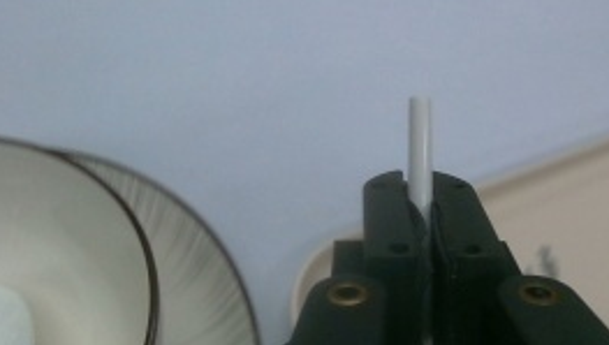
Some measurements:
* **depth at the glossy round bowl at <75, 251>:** 16.6 cm.
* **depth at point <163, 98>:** 26.2 cm.
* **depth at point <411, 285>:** 7.7 cm.
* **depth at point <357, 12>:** 31.7 cm.
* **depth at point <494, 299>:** 6.9 cm.
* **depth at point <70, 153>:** 24.0 cm.
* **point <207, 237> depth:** 18.6 cm.
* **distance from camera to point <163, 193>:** 19.5 cm.
